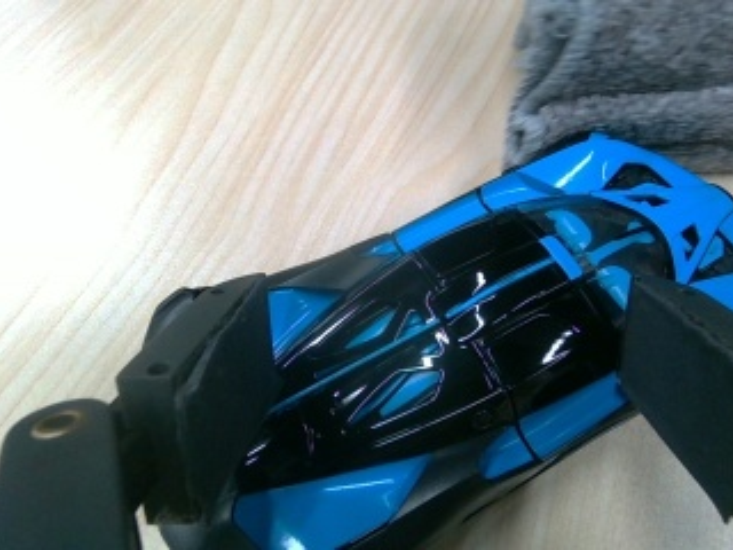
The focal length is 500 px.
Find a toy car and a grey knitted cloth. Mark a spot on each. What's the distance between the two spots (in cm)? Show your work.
Toy car: at (447, 326), depth ≈ 9.1 cm
Grey knitted cloth: at (647, 69), depth ≈ 14.4 cm
Offset across the image ≈ 9.4 cm
Depth offset = 14.4 − 9.1 = 5.3 cm
Total distance = √(offset across the image² + depth offset²) = √(9.4² + 5.3²) = 10.8 cm
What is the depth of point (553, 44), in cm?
14.7
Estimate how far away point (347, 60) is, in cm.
19.4
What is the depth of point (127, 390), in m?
0.061
